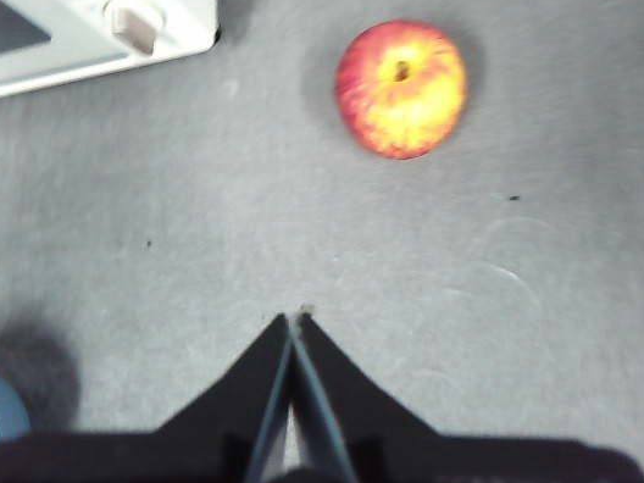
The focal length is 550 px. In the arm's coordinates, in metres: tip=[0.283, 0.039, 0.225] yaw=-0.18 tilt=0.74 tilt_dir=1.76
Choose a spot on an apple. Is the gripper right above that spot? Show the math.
Apple: at (401, 89)
Spot straight below the gripper: (402, 370)
Gap right in the picture: about 0.015 m
Gap up in the picture: about 0.144 m
Picture right, in the arm's axes = (cos(yaw), sin(yaw)) = (cos(-0.18), sin(-0.18)) = (0.984, -0.179)
Picture up, in the arm's axes = (-sin(yaw), cos(yaw)) = (0.179, 0.984)
Move = gap right * picture right + gap up * picture up = 0.015 * (0.984, -0.179) + 0.144 * (0.179, 0.984) = (0.041, 0.139) m
New position = tip + move = (0.283, 0.039) + (0.041, 0.139) = (0.324, 0.178) m
Length of the move = sqrt(0.041^2 + 0.139^2) = 0.145 m
Lined up (within 0.02 m)? 0.145 >= 0.02, so no
